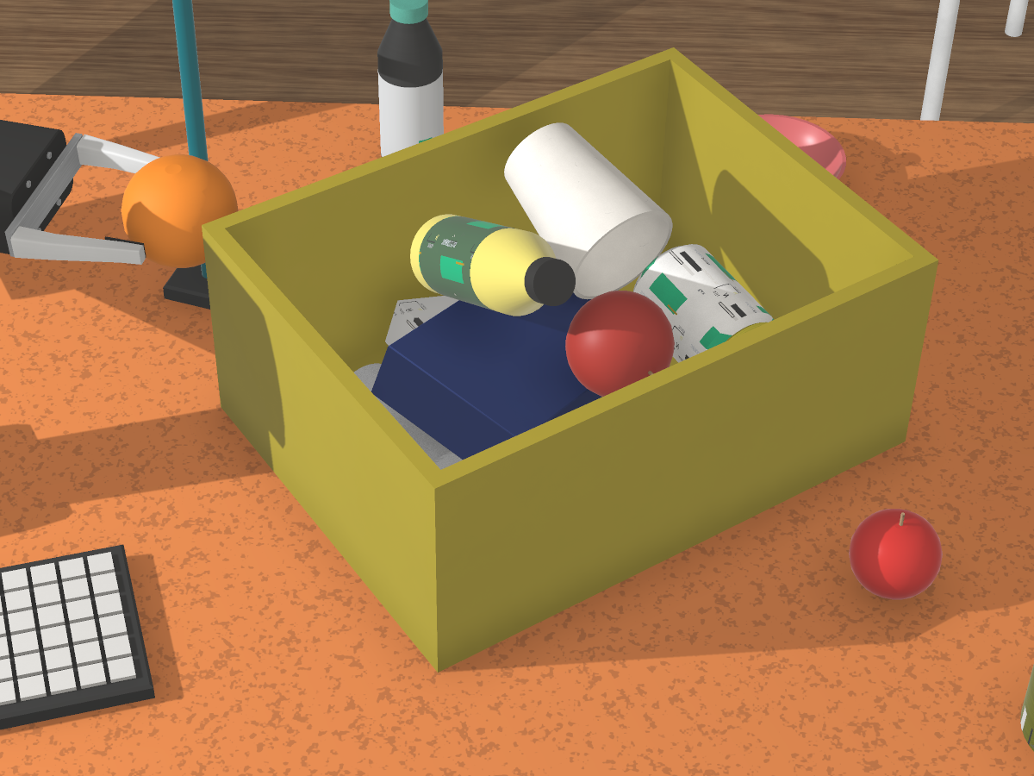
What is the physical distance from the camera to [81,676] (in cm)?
141.1

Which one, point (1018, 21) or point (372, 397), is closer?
point (372, 397)

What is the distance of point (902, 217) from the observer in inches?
70.75

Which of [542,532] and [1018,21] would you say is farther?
[1018,21]

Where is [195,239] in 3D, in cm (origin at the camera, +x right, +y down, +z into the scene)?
(-22.0, -10.2, 151.3)

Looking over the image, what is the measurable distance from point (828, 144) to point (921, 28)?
191.0cm

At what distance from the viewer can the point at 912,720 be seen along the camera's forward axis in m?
1.42

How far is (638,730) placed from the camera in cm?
140.6

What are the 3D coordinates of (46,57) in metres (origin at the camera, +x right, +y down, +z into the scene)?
(-0.758, -0.532, 3.556)

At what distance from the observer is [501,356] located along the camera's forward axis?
1.49 meters

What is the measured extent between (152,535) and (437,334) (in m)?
0.24

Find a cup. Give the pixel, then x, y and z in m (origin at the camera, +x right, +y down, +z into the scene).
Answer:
(586,209), at (0.048, -0.123, 1.525)

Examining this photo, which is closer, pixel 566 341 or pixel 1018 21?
pixel 566 341

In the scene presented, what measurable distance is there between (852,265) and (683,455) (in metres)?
0.21

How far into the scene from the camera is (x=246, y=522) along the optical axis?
1536 millimetres

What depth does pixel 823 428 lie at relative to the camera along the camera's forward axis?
1531mm

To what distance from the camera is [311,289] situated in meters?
1.59

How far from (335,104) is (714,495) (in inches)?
23.08
